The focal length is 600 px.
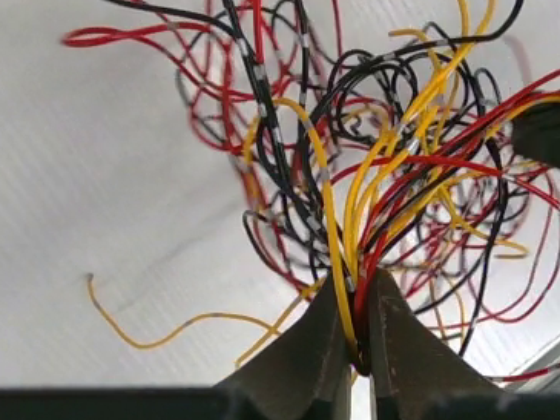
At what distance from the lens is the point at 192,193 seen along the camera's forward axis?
248 millimetres

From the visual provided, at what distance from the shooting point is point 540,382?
12.09 inches

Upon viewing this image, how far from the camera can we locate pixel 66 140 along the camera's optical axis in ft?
0.773

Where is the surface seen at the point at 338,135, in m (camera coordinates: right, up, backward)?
(0.023, 0.031, -0.254)

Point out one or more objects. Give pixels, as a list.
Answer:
- cables (379,164)

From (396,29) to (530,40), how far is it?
0.223 feet

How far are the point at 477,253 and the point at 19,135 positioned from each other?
0.665 feet

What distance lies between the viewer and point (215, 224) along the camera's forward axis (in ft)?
0.827

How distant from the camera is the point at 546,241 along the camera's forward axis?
29.0 centimetres

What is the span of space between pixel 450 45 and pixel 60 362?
0.210 meters

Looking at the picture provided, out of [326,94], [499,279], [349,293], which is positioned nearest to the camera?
[349,293]

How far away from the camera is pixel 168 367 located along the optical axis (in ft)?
0.846

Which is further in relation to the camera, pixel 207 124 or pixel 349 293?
pixel 207 124

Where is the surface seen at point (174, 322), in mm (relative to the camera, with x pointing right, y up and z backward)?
(-45, -48, -255)

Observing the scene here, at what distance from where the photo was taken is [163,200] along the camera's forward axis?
246 mm

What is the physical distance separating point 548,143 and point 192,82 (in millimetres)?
137

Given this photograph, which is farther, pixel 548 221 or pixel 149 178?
pixel 548 221

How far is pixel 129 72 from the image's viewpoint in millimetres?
236
